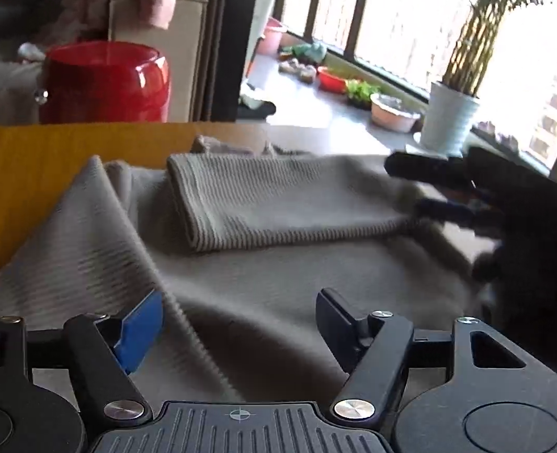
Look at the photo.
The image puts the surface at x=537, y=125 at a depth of 1.7 m.
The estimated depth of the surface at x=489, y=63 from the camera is 1.7 m.
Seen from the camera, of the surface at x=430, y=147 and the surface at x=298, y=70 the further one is the surface at x=298, y=70.
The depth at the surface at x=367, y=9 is 2.6 m.
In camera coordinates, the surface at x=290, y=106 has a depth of 2.3 m.
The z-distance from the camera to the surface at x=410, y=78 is 2.5 m.
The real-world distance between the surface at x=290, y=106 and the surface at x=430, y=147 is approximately 0.9 m.
